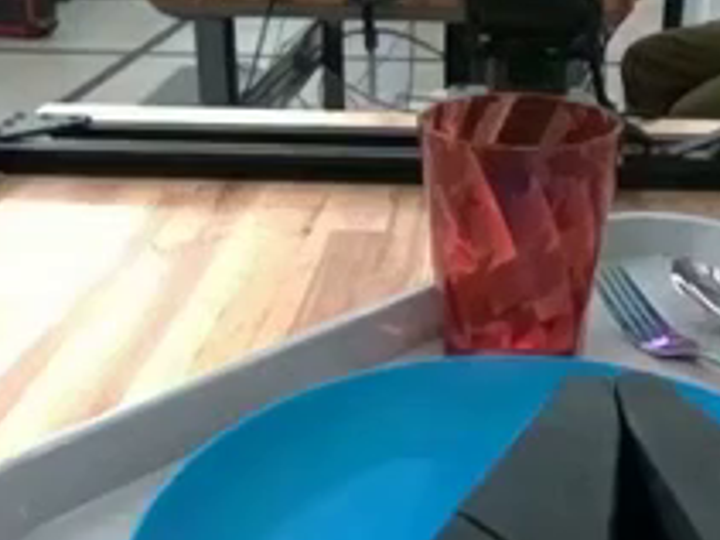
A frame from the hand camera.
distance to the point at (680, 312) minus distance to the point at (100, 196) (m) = -0.210
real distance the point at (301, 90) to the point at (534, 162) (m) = 2.347
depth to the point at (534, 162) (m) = 0.459
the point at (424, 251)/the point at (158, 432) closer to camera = point at (158, 432)
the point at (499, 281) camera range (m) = 0.488
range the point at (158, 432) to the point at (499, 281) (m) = 0.156
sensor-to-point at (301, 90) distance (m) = 2.762
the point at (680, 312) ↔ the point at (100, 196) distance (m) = 0.402
